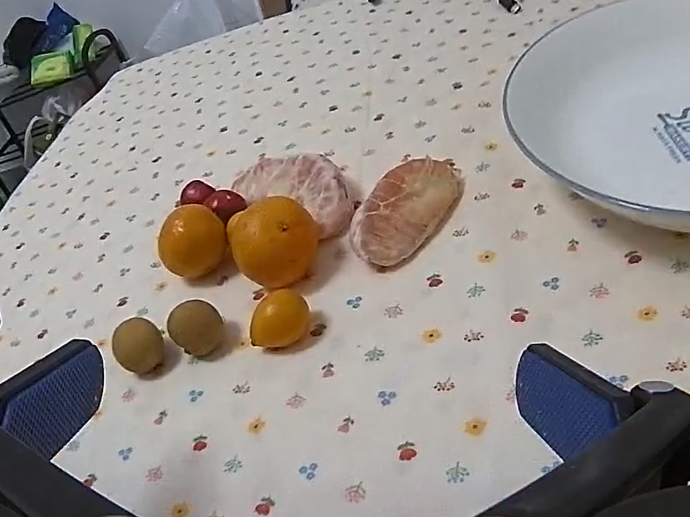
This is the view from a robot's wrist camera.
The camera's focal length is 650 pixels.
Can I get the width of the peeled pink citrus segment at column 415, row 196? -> 0.037 metres
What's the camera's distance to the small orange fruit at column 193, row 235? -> 0.328 metres
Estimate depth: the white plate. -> 0.297 metres
